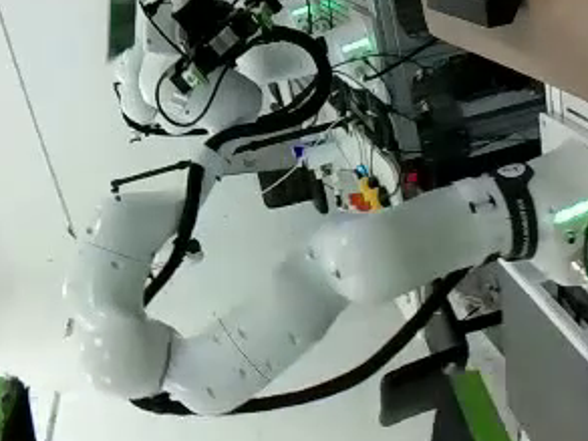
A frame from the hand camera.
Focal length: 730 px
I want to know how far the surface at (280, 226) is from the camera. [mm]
Estimated at 5791 millimetres.
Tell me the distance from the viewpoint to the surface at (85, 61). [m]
Maybe 5.188 metres.
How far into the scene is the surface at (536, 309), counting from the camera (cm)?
The camera is 111.8 centimetres from the surface at (536, 309).
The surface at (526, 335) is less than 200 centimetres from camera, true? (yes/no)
yes
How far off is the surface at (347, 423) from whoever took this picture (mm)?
It's roughly 3693 millimetres from the lens.
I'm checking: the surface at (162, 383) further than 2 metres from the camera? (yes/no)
no
